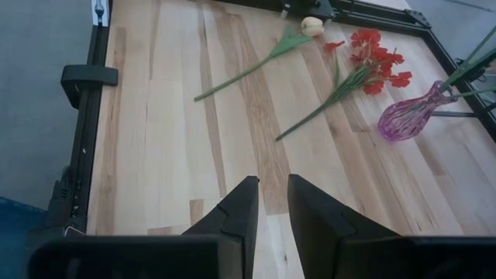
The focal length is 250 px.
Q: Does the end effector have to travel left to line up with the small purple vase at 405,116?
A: no
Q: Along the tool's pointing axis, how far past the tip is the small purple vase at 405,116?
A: The forward distance from the fingertips along the gripper's axis to the small purple vase at 405,116 is 0.28 metres.
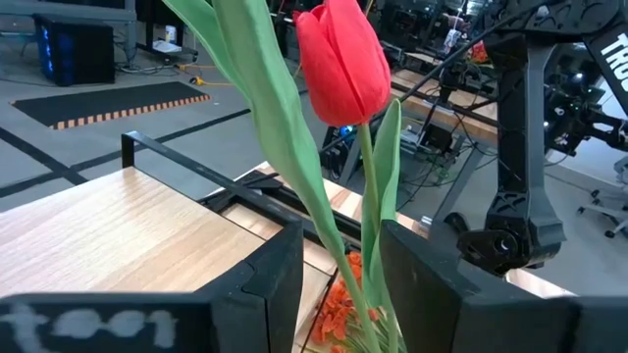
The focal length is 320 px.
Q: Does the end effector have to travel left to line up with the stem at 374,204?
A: no
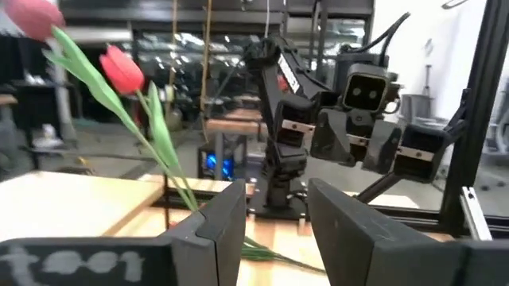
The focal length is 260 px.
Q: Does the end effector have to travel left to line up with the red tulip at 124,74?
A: yes
